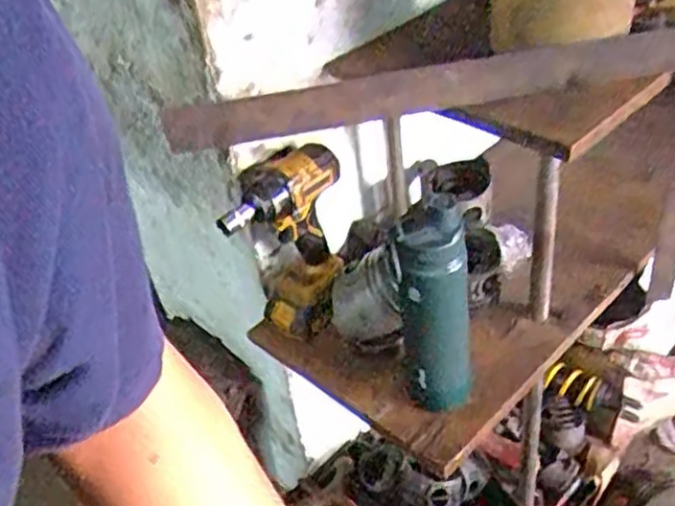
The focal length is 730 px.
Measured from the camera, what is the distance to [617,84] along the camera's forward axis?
30.51 inches

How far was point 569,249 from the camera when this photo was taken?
46.87 inches

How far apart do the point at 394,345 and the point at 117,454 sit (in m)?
0.52

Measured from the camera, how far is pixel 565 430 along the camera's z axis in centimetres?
129.7

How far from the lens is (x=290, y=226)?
2.943 ft

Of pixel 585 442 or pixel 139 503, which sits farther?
pixel 585 442

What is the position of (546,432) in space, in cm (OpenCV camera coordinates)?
(38.3, 32.9, 130.9)

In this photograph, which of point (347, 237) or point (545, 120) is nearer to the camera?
point (545, 120)

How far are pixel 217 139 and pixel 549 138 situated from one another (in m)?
0.39

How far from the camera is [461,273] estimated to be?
75.8 centimetres

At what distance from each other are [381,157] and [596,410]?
63.0 cm

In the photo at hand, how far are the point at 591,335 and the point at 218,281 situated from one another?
60.7cm

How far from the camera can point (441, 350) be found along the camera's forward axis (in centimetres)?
82.5

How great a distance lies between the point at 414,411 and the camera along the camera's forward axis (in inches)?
34.31

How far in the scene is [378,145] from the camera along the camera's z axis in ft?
3.35

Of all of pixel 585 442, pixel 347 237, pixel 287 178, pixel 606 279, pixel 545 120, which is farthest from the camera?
pixel 585 442

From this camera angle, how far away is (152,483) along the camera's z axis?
15.06 inches

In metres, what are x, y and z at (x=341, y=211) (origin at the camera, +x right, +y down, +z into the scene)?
(0.007, -0.066, 1.150)

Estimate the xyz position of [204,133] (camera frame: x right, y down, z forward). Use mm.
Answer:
(-159, -143, 878)

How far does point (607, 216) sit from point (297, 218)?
0.50m

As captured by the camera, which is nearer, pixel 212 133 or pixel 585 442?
pixel 212 133

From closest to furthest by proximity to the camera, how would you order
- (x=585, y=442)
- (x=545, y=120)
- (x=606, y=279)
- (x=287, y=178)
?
(x=545, y=120), (x=287, y=178), (x=606, y=279), (x=585, y=442)

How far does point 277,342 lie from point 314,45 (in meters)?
0.39
